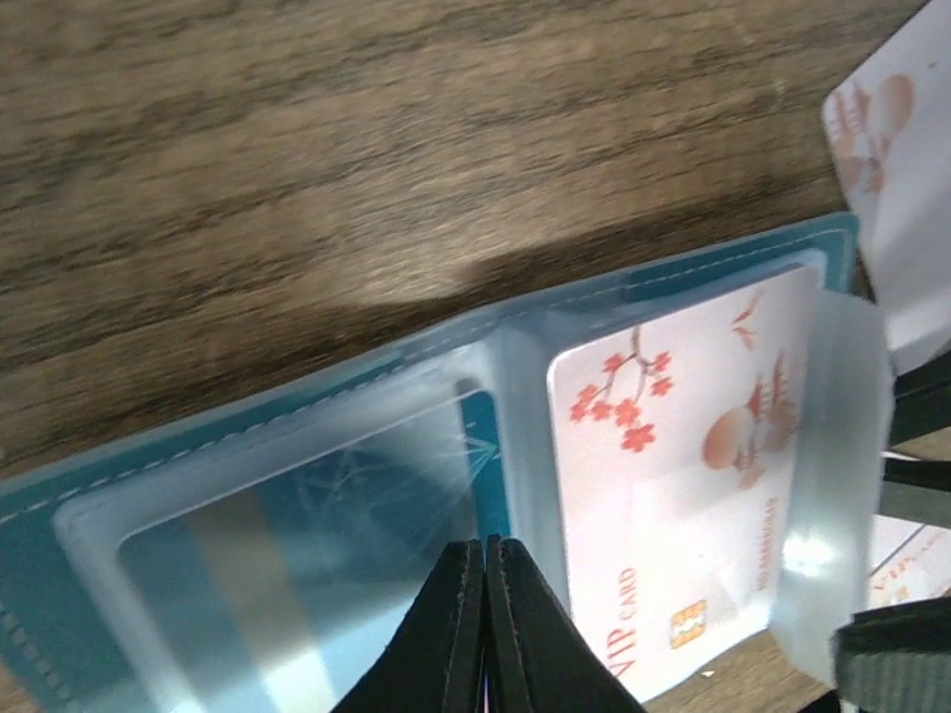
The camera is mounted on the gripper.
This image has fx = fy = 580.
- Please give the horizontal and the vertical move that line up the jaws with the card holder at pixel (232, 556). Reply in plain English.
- Move 3.5 cm to the left and 1.4 cm up to align with the card holder at pixel (232, 556).
